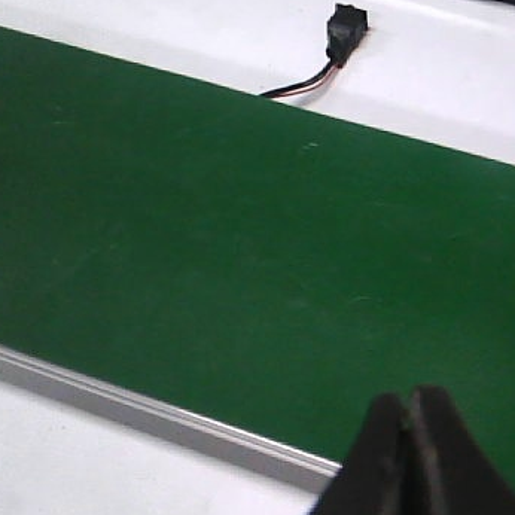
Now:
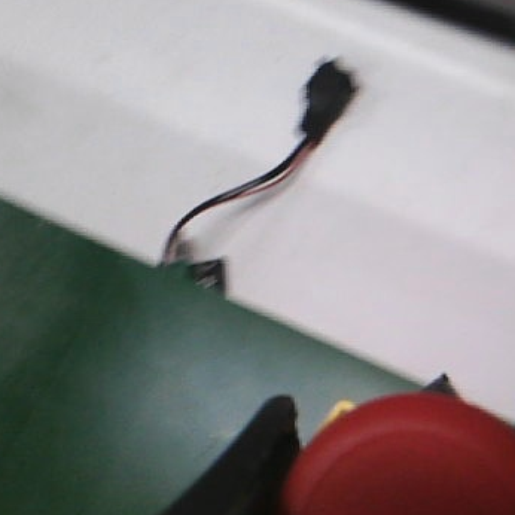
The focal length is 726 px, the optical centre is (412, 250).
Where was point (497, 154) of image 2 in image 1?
[488, 68]
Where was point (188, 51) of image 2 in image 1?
[223, 7]
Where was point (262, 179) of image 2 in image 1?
[302, 85]
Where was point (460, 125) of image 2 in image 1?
[456, 50]
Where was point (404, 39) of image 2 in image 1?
out of view
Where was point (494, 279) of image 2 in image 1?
[498, 150]
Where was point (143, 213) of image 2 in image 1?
hidden
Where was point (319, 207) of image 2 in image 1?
[348, 109]
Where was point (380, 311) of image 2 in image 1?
hidden
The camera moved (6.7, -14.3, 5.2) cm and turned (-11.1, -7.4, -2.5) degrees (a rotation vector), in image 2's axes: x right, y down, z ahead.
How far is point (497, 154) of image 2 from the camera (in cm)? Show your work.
Match in image 1: (488, 68)
Lens distortion: small
With the camera's turn undone = (488, 68) rotated by (11.1, 7.4, 2.5) degrees = (606, -92)
Disparity in y = -92 - 154 = -246 px
Pixels from centre = -92 - 250 = -342 px
Depth = (focal length * move down - pixels from centre * move ahead) / disparity = (726 * (-14.3) - (-342) * 5.2) / (-246) = (-10381.8 - (-1778.4)) / (-246) = -8603.4 / (-246) = 35.0 cm
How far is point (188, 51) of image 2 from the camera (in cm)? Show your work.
Match in image 1: (223, 7)
Lens distortion: small
With the camera's turn undone = (223, 7) rotated by (11.1, 7.4, 2.5) degrees = (323, -161)
Disparity in y = -161 - 51 = -212 px
Pixels from centre = -161 - 250 = -411 px
Depth = (focal length * move down - pixels from centre * move ahead) / disparity = (726 * (-14.3) - (-411) * 5.2) / (-212) = (-10381.8 - (-2137.2)) / (-212) = -8244.6 / (-212) = 38.9 cm
